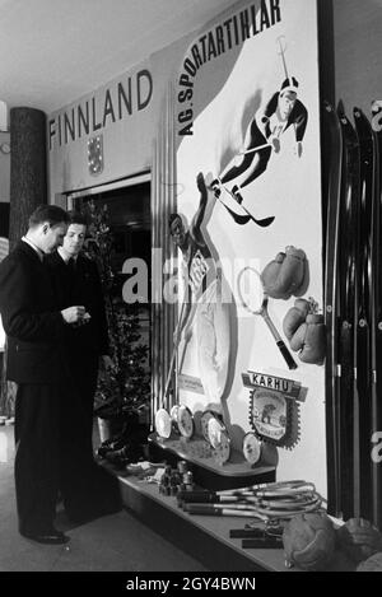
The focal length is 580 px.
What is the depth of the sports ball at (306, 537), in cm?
218.4
